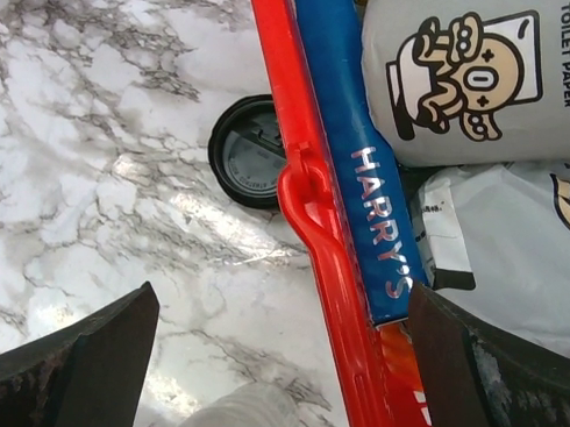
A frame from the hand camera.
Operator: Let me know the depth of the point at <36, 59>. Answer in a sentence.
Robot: The distance between the lens and the point at <36, 59> is 48.6cm.
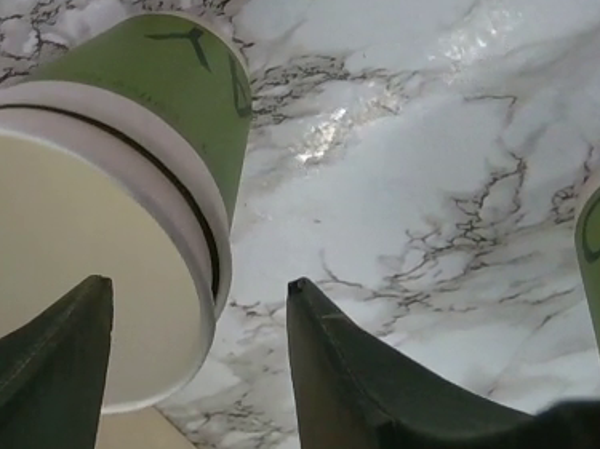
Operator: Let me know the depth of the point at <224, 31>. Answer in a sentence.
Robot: The distance between the lens and the point at <224, 31> is 23.3cm.
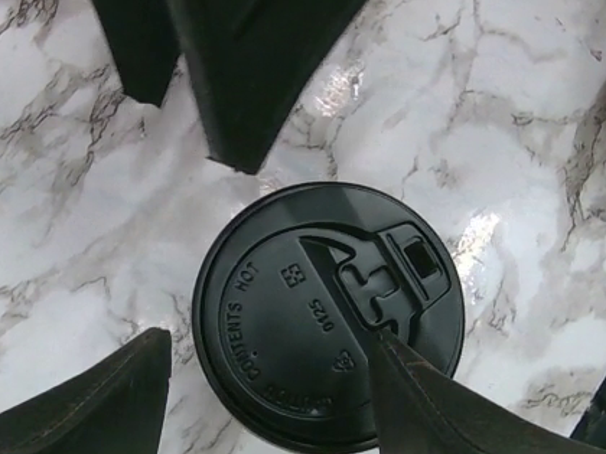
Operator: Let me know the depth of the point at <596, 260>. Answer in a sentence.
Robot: The distance between the lens and the point at <596, 260> is 32.9cm.
